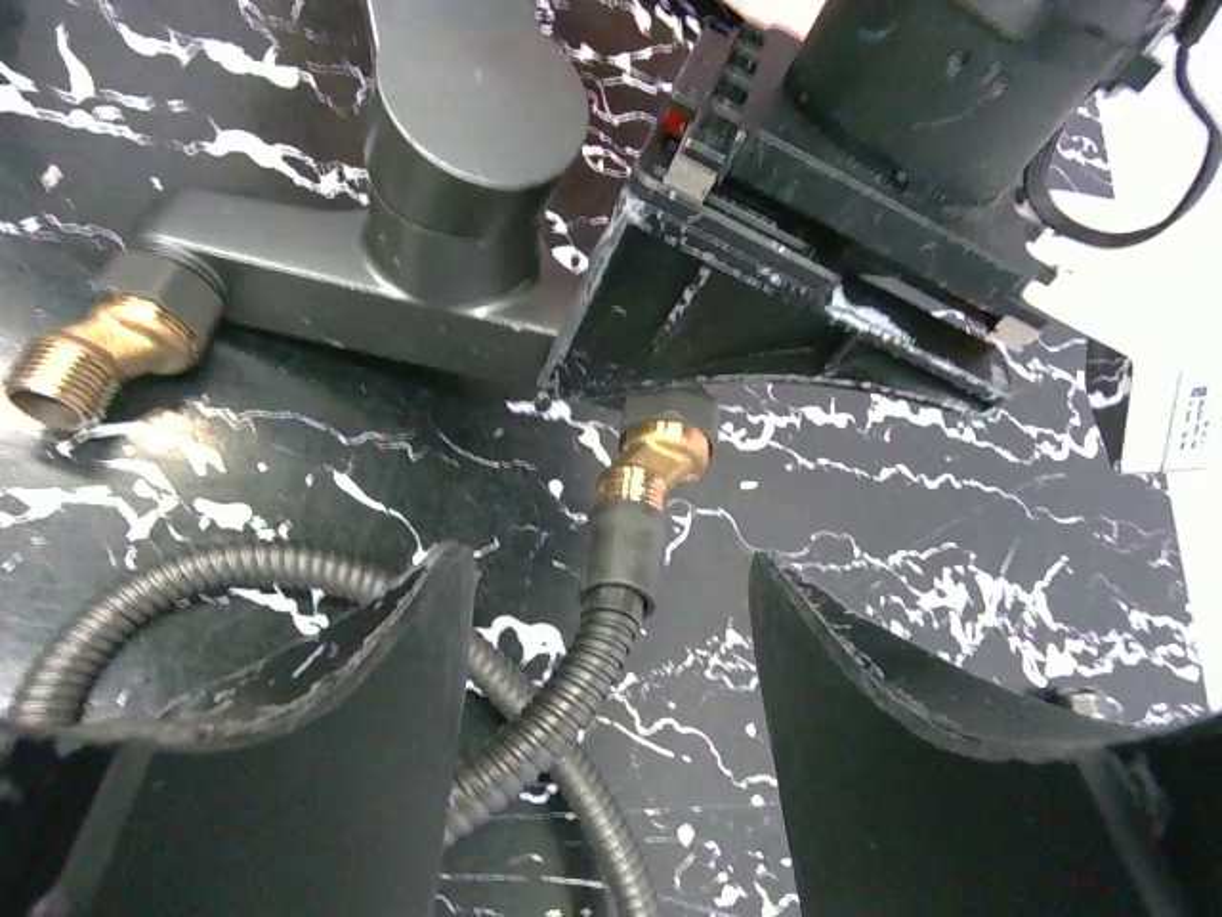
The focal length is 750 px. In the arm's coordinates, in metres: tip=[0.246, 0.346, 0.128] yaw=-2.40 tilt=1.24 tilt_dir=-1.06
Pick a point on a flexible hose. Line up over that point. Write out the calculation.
Flexible hose: pixel (52, 692)
Where the gripper would land: (418, 615)
Error right in the image: about -0.094 m
Error up in the image: about -0.025 m
Image right, in the arm's axes = (cos(yaw), sin(yaw)) = (cos(-2.40), sin(-2.40)) = (-0.737, -0.675)
Image up, in the arm's axes = (-sin(yaw), cos(yaw)) = (0.675, -0.737)
Move = error right * image right + error up * image up = -0.094 * (-0.737, -0.675) + (-0.025) * (0.675, -0.737) = (0.052, 0.082) m
Target = tip + move = (0.246, 0.346) + (0.052, 0.082) = (0.298, 0.428) m
Length of the move = sqrt(0.052^2 + 0.082^2) = 0.097 m
Lined up before the move (within 0.02 m)? 0.097 >= 0.02, so no
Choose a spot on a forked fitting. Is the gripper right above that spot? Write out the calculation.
Forked fitting: pixel (149, 325)
Where the gripper would land: (418, 615)
Error right in the image: about -0.087 m
Error up in the image: about 0.065 m
Image right, in the arm's axes = (cos(yaw), sin(yaw)) = (cos(-2.40), sin(-2.40)) = (-0.737, -0.675)
Image up, in the arm's axes = (-sin(yaw), cos(yaw)) = (0.675, -0.737)
Move = error right * image right + error up * image up = -0.087 * (-0.737, -0.675) + 0.065 * (0.675, -0.737) = (0.108, 0.011) m
Target = tip + move = (0.246, 0.346) + (0.108, 0.011) = (0.354, 0.357) m
Length of the move = sqrt(0.108^2 + 0.011^2) = 0.109 m
Lined up (within 0.02 m)? 0.109 >= 0.02, so no
